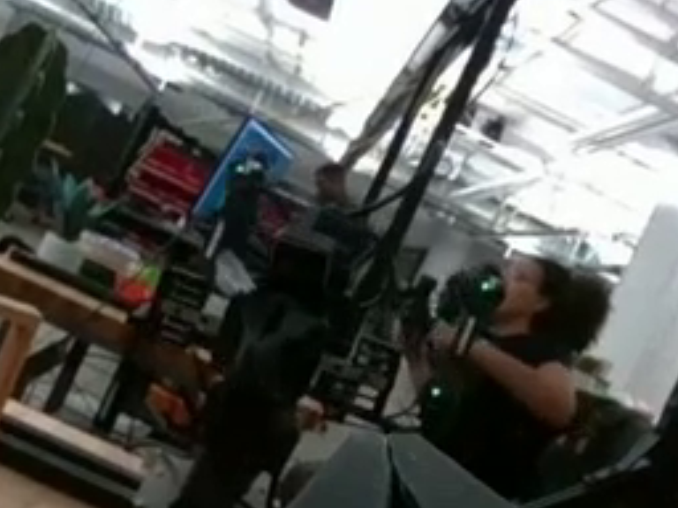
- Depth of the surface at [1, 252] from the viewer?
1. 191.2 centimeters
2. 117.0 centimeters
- 1. 191.2 centimeters
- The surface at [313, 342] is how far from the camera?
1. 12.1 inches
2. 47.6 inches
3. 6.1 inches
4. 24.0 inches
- 4. 24.0 inches
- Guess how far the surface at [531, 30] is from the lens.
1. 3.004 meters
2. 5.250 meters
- 2. 5.250 meters
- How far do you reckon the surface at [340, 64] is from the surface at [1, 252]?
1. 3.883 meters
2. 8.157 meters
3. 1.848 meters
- 1. 3.883 meters
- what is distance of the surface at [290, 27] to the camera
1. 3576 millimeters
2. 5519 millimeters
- 2. 5519 millimeters
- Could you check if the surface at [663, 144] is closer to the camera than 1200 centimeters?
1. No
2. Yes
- 2. Yes
